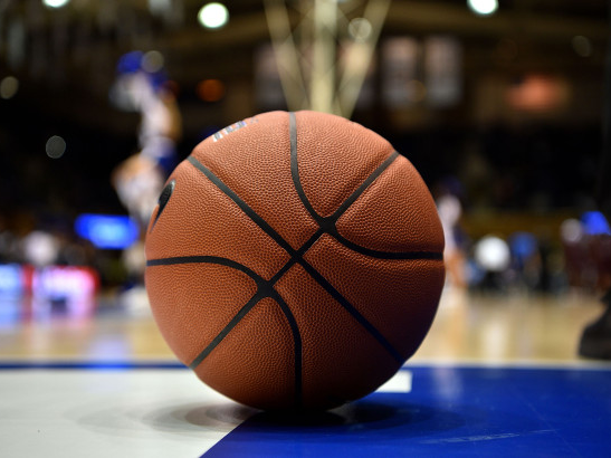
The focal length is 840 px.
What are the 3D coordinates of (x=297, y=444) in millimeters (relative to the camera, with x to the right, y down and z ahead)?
(-18, 485, 1899)

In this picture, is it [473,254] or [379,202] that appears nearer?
[379,202]

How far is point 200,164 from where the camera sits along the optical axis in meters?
2.29

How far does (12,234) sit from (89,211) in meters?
3.98

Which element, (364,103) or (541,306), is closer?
(541,306)

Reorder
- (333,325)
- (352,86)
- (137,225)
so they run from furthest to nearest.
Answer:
(352,86), (137,225), (333,325)

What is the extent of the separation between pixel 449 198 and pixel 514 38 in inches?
412

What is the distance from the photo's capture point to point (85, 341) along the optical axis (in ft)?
15.6

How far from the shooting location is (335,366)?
2.13 m

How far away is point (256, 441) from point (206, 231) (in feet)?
1.81

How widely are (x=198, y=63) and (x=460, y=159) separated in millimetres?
7360

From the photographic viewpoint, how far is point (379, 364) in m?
2.20

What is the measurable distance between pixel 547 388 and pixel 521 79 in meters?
20.2

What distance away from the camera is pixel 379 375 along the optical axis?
223cm

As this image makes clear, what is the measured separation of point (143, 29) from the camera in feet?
56.5

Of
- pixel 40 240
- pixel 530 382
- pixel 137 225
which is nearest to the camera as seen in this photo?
pixel 530 382

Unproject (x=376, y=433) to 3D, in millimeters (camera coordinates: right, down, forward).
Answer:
(172, 494, 2030)

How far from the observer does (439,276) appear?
2340 mm

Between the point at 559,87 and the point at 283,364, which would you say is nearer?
the point at 283,364

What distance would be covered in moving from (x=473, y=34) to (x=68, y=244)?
10.3 m

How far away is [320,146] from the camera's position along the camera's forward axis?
7.29ft

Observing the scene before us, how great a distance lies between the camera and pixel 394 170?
230cm

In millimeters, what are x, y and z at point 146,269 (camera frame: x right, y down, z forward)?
(-449, 115, 2374)
